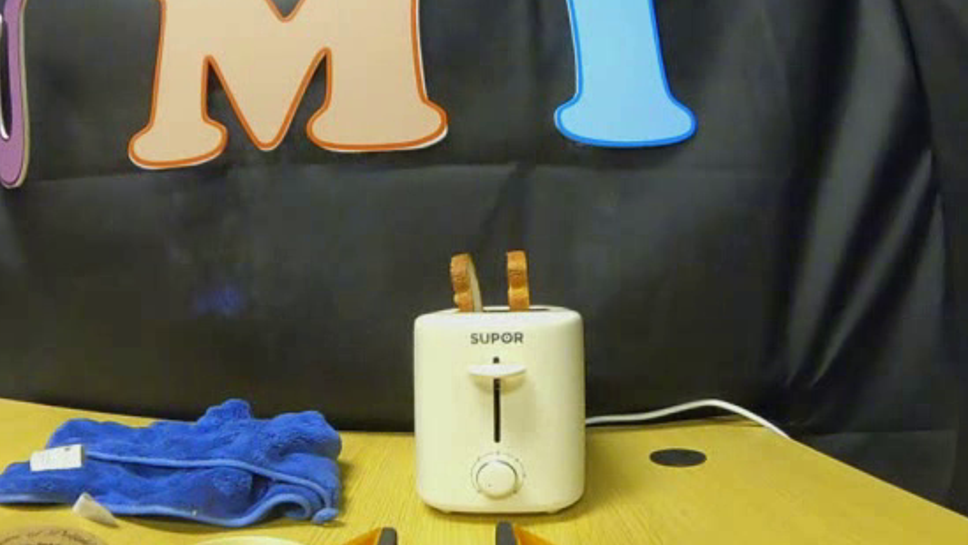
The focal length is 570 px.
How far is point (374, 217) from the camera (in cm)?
60.5
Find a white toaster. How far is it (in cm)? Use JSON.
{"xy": [494, 358], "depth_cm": 38.4}
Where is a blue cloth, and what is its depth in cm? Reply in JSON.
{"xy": [235, 468], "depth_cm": 38.4}
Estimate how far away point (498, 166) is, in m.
0.600
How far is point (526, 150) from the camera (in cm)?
59.8
